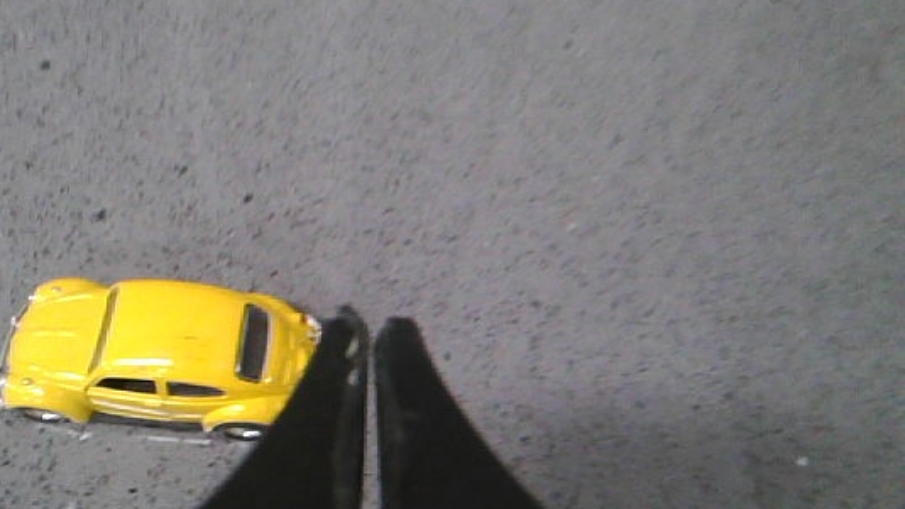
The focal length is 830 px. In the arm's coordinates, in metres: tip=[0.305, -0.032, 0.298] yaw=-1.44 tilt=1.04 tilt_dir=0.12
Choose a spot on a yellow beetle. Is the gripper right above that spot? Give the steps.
Yellow beetle: pixel (156, 352)
Spot straight below the gripper: below the image
Offset right in the image ≈ -0.067 m
Offset up in the image ≈ 0.072 m
Image right, in the arm's axes = (cos(yaw), sin(yaw)) = (cos(-1.44), sin(-1.44)) = (0.130, -0.991)
Image up, in the arm's axes = (-sin(yaw), cos(yaw)) = (0.991, 0.130)
Move = offset right * image right + offset up * image up = -0.067 * (0.130, -0.991) + 0.072 * (0.991, 0.130) = (0.063, 0.076) m
Target = tip + move = (0.305, -0.032) + (0.063, 0.076) = (0.368, 0.044) m
Distance to move = sqrt(0.063^2 + 0.076^2) = 0.099 m
Lined up (within 0.02 m)? 0.099 >= 0.02, so no
